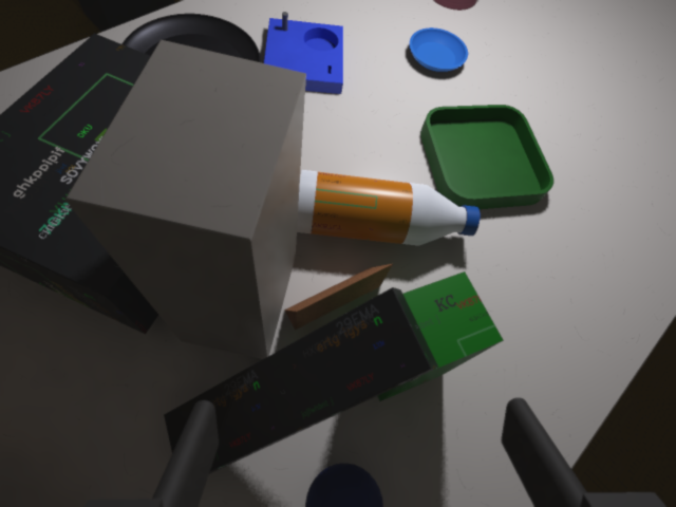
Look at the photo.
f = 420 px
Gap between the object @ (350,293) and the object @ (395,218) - 3 cm
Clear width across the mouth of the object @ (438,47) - 7 cm
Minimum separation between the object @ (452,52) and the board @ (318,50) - 9 cm
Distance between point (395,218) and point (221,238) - 24 cm
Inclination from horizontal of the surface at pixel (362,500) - 23°
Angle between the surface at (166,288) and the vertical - 0°
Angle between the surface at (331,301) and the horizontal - 90°
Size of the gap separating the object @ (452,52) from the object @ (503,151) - 7 cm
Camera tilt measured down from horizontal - 63°
